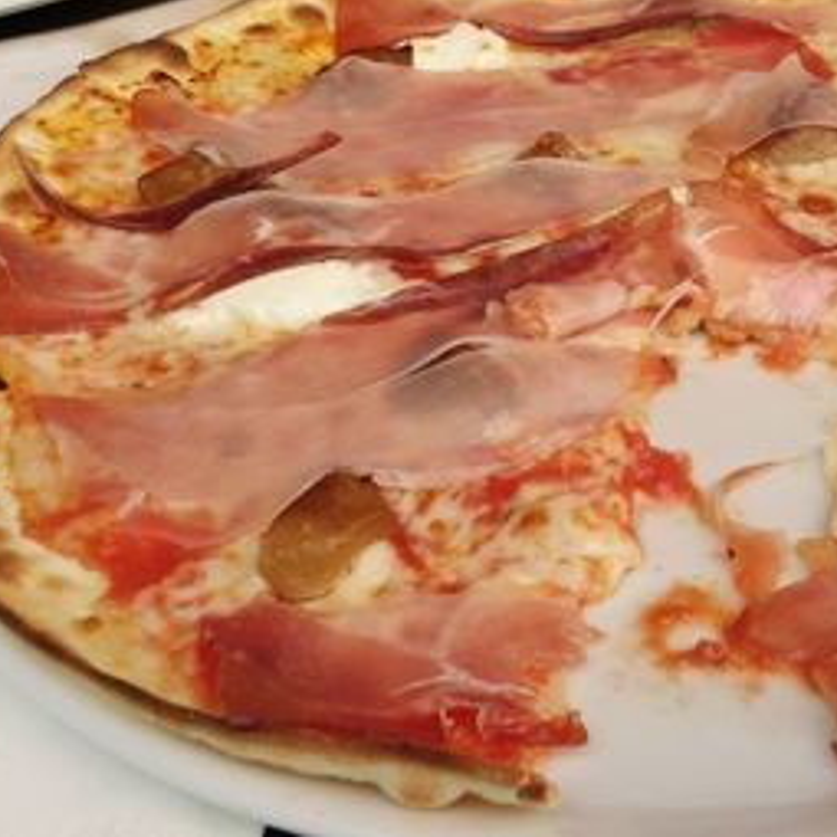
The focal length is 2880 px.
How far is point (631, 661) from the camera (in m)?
0.508
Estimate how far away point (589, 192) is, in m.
0.621
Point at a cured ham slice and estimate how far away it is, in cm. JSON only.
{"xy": [274, 244], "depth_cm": 59.9}
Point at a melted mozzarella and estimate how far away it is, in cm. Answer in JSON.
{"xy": [287, 297], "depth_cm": 58.7}
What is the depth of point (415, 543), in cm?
53.0
